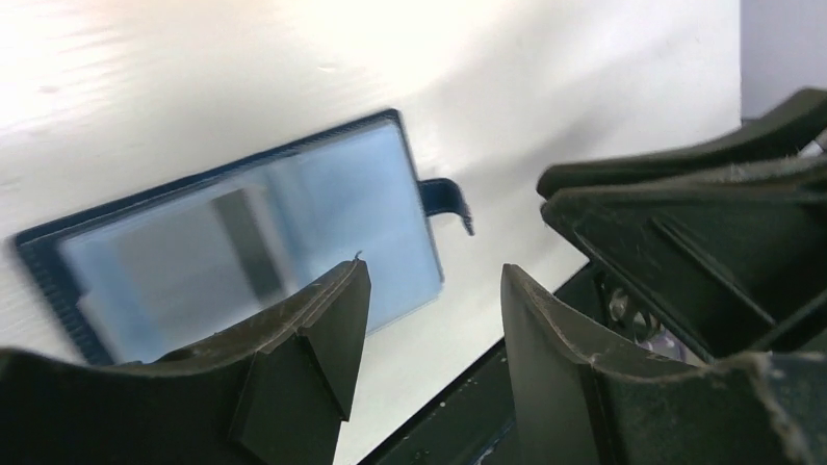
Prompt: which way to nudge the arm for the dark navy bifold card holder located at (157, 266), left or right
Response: Left.

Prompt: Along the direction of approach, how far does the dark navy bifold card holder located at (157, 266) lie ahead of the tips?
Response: ~9 millimeters.

